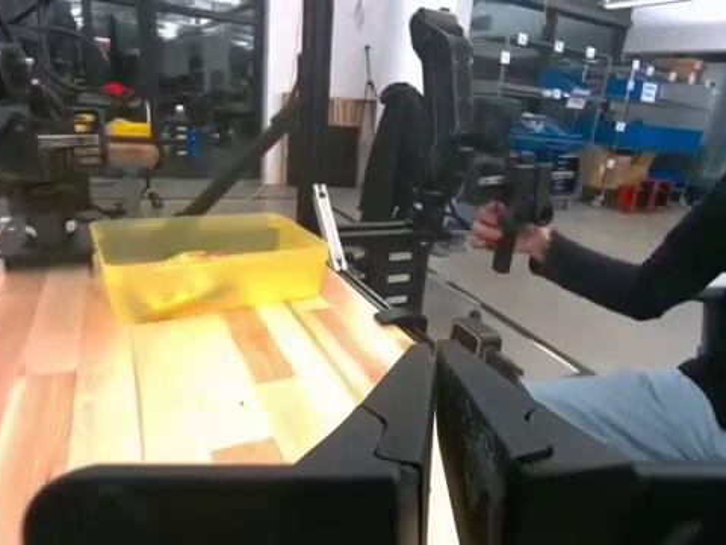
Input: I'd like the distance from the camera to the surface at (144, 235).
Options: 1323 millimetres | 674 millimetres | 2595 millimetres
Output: 674 millimetres
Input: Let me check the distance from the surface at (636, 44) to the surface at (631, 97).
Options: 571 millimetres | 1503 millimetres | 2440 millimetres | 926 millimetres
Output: 571 millimetres
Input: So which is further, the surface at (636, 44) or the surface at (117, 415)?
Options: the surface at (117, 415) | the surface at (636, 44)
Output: the surface at (636, 44)
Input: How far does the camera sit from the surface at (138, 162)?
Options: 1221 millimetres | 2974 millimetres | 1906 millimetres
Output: 1906 millimetres
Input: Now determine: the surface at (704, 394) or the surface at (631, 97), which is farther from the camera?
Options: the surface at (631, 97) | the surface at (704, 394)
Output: the surface at (631, 97)
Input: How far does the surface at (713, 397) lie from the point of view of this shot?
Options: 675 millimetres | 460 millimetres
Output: 675 millimetres
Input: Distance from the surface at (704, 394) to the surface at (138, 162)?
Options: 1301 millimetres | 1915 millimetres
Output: 1915 millimetres
